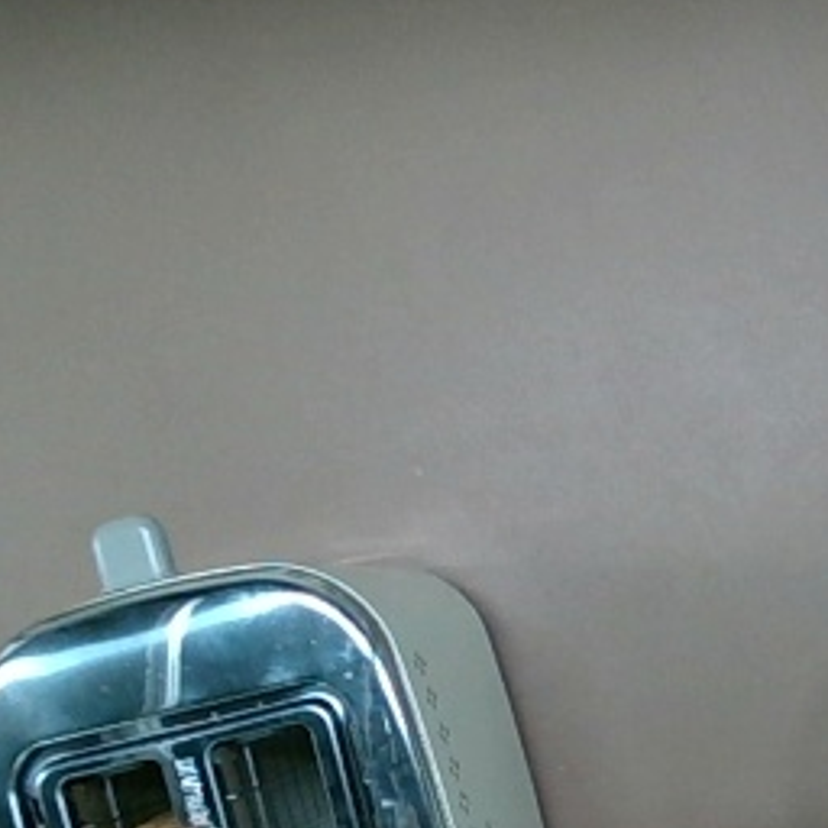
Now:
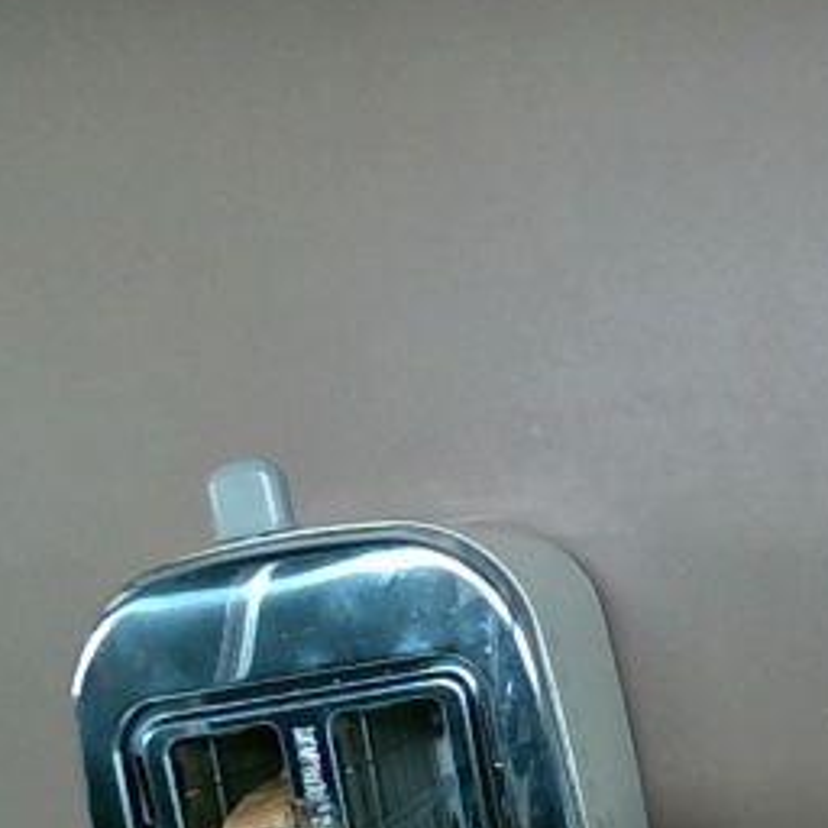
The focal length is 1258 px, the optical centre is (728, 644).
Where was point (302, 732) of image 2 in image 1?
[183, 763]
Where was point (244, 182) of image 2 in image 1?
[127, 256]
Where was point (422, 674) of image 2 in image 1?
[291, 702]
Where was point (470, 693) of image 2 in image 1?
[336, 717]
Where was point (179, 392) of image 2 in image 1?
[79, 457]
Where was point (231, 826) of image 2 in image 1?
out of view
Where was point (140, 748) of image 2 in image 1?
[34, 789]
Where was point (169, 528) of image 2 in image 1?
[68, 584]
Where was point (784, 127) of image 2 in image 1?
[630, 173]
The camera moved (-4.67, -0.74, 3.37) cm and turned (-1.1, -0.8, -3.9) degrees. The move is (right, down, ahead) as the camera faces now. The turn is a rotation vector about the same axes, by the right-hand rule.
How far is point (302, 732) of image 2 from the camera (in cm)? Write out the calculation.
Match in image 1: (183, 763)
Lens distortion: small
Corrected for the turn = (183, 763) rotated by (1.1, 0.8, 3.9) degrees = (198, 702)
Disparity in x = 198 - 302 = -104 px
Pixels from centre = 198 - 728 = -530 px
Depth = (focal length * move right - pixels from centre * move ahead) / disparity = (1258 * (-4.67) - (-530) * 3.37) / (-104) = (-5874.86 - (-1786.1)) / (-104) = -4088.76 / (-104) = 39.3 cm
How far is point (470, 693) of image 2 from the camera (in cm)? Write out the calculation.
Match in image 1: (336, 717)
Lens distortion: small
Corrected for the turn = (336, 717) rotated by (1.1, 0.8, 3.9) degrees = (352, 666)
Disparity in x = 352 - 470 = -118 px
Pixels from centre = 352 - 728 = -376 px
Depth = (focal length * move right - pixels from centre * move ahead) / disparity = (1258 * (-4.67) - (-376) * 3.37) / (-118) = (-5874.86 - (-1267.12)) / (-118) = -4607.74 / (-118) = 39.0 cm
